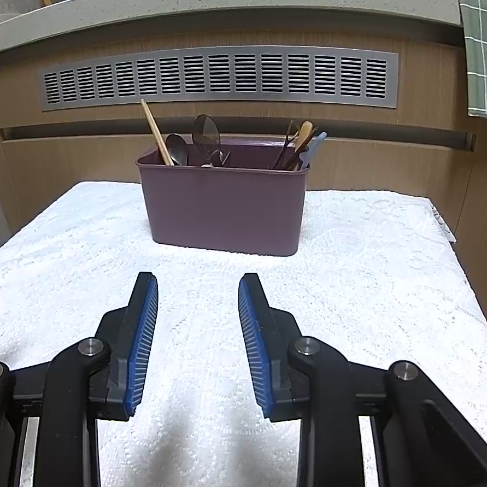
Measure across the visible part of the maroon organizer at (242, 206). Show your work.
True size: about 17.9 cm
Edge pixels: (142, 188), (304, 200)
Size in the image = sqrt((304 - 142)^2 + (200 - 188)^2) = 162 px
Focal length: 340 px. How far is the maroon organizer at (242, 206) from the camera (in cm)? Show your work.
Depth = focal length * true size / size in the image = 340 * 17.9 / 162 = 37.6 cm
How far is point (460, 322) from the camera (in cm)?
23.1
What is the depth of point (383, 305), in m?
0.28
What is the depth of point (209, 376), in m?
0.24
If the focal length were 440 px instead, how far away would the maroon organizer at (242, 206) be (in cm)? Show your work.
Depth = focal length * true size / size in the image = 440 * 17.9 / 162 = 48.6 cm
